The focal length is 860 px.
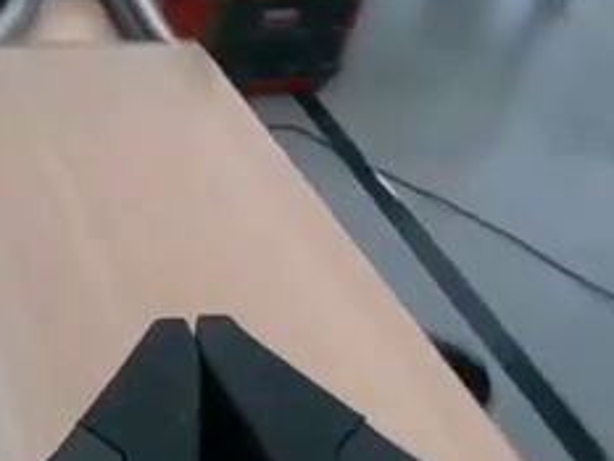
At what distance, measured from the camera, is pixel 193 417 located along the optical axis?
7.6cm

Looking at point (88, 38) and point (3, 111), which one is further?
point (88, 38)

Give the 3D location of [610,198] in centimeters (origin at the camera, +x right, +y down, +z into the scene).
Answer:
(75.7, -8.3, 242.8)

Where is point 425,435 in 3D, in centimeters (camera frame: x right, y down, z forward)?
(2.6, 4.7, 20.8)

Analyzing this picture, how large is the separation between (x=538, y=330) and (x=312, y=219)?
1.744 m

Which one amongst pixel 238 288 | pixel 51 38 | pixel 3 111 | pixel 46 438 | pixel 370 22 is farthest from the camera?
pixel 370 22

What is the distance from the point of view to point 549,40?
3154 millimetres

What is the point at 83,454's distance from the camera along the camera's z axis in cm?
6.7

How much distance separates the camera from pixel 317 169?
213.9cm

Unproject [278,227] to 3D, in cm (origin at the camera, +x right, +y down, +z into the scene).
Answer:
(-0.9, -0.1, 25.2)

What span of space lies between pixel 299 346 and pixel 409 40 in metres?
2.750

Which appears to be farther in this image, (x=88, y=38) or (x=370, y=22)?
(x=370, y=22)

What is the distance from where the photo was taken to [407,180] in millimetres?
2224

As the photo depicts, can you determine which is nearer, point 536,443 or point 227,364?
point 227,364

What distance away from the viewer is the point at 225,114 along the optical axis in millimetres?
292

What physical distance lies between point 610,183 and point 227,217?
7.815ft

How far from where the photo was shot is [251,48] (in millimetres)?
2157

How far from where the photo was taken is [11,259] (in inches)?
8.25

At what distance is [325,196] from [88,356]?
6.173 ft

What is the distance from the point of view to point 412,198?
2163 millimetres

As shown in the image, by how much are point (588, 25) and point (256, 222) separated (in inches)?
131.18

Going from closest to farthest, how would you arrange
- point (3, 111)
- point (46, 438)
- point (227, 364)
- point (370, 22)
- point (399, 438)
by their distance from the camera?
1. point (227, 364)
2. point (46, 438)
3. point (399, 438)
4. point (3, 111)
5. point (370, 22)

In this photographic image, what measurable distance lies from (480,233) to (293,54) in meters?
0.640
